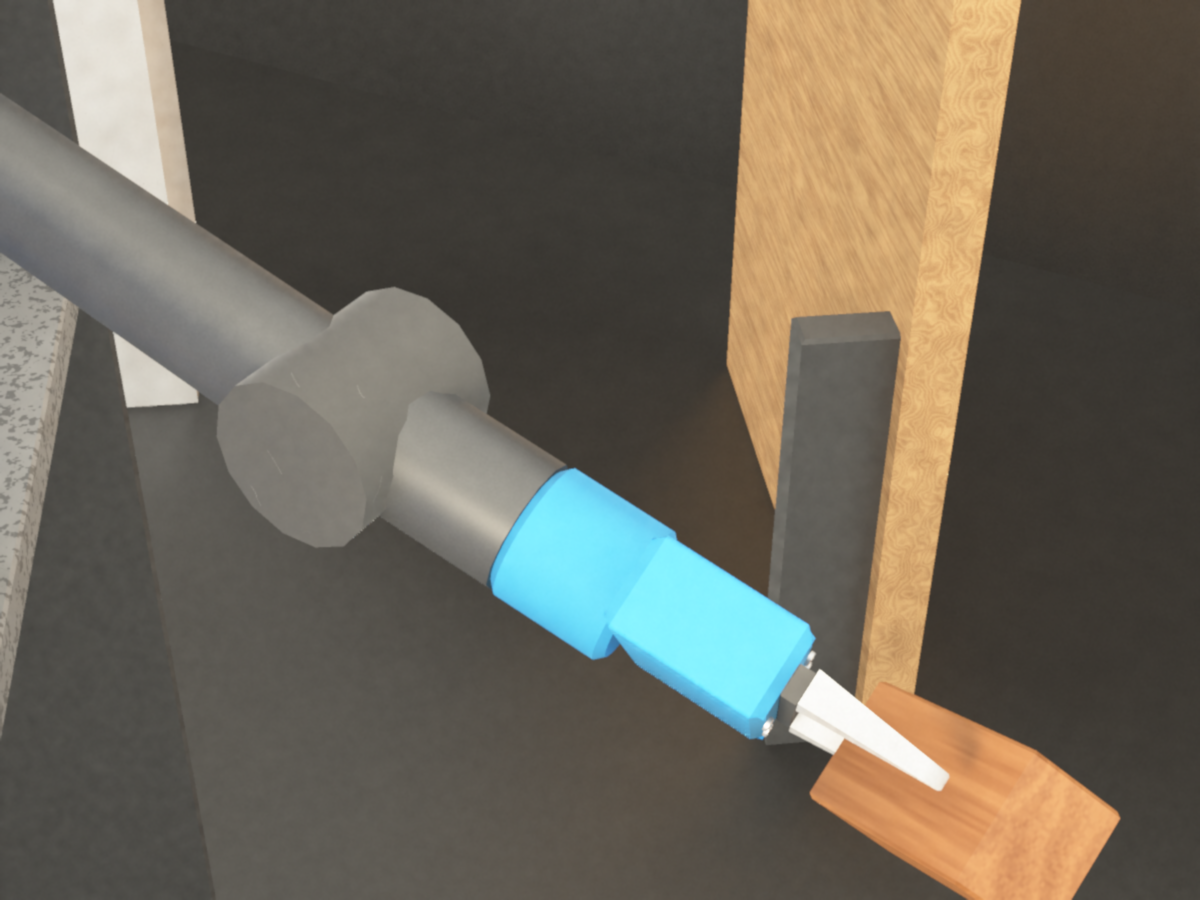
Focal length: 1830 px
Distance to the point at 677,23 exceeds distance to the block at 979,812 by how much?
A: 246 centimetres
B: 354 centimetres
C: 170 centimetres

A

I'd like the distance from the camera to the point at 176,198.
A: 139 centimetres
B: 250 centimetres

B

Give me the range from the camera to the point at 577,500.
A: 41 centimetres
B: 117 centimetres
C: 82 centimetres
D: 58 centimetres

D

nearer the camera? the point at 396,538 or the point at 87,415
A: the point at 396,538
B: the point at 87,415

B

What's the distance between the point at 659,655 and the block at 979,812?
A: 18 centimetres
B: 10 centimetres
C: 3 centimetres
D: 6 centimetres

B

